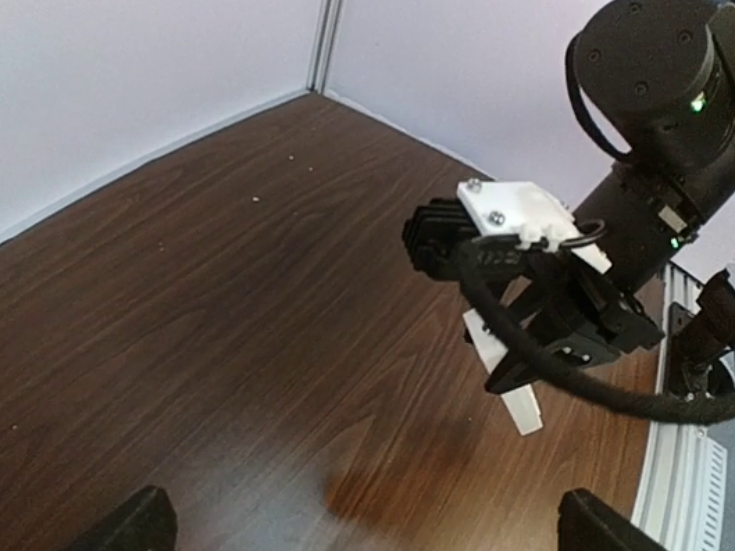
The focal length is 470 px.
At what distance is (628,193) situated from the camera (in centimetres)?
20.4

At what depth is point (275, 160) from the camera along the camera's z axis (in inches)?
24.91

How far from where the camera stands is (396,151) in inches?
28.22

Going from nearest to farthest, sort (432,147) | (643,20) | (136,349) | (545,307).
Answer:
(643,20)
(545,307)
(136,349)
(432,147)

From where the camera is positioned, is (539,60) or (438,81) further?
(438,81)

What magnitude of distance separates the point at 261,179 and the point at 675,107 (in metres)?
0.527

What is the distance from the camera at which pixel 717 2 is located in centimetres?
11.5

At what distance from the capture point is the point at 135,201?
511mm

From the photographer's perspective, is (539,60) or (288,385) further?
(539,60)

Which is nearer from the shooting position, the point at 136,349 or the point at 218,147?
the point at 136,349

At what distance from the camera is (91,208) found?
48.7cm

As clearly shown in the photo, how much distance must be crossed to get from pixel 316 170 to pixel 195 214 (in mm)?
190

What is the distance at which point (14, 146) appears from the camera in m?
0.406

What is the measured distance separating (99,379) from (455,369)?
1.079 feet

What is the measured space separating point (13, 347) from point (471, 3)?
769 mm

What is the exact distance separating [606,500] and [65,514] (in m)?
0.463

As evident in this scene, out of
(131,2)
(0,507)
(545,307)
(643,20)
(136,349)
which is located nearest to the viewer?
(643,20)

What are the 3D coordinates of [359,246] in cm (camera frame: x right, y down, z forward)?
(-1.0, -3.4, 54.0)

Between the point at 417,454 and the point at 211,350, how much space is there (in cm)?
20.1

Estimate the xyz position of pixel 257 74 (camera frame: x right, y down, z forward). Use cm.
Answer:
(-18.2, -33.5, 71.5)

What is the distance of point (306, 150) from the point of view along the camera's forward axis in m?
0.664

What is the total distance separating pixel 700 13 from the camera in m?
0.120

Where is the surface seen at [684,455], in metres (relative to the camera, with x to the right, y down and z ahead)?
(0.358, 0.202, 0.418)
